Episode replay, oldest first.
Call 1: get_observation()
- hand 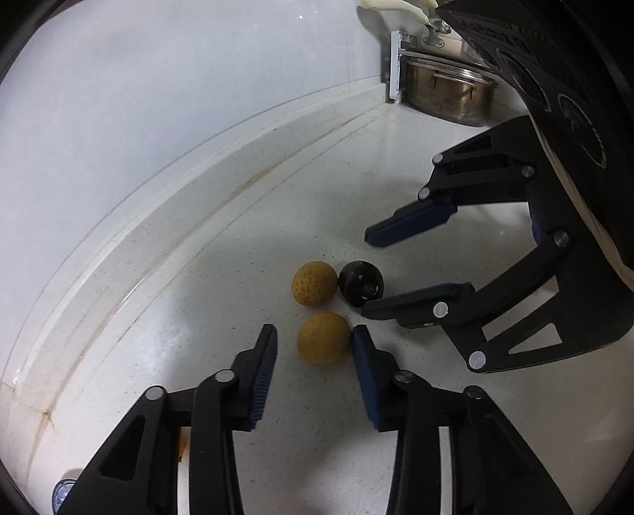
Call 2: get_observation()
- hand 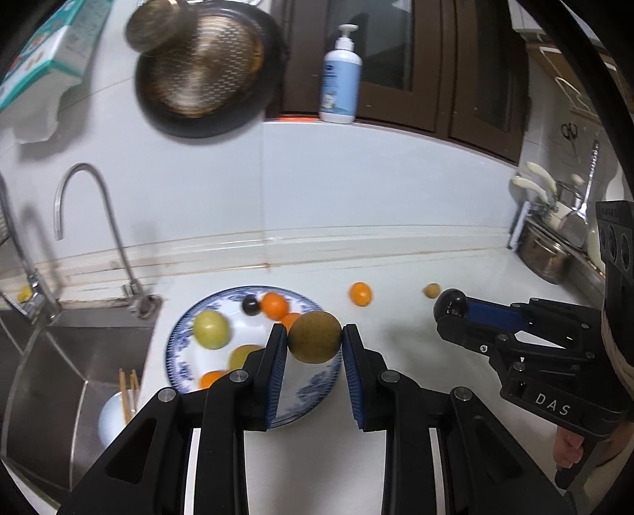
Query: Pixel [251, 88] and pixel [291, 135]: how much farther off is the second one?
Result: Pixel [291, 135] sits 8.5 centimeters further back.
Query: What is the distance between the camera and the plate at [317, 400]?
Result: That's 22.0 centimeters.
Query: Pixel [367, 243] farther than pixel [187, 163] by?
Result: Roughly 14.9 centimeters.
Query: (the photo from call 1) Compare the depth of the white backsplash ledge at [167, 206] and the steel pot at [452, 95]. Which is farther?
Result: Farther: the steel pot
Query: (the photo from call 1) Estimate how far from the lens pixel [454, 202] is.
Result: Somewhere near 10.8 centimeters.
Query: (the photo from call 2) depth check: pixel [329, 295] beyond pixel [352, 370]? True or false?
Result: True
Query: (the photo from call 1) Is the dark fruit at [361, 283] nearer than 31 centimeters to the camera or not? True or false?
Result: True
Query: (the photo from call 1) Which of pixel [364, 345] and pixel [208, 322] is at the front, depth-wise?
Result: pixel [364, 345]
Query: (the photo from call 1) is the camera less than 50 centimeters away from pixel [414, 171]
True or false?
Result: True
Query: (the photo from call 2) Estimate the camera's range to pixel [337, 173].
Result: About 37.9 centimeters from the camera.
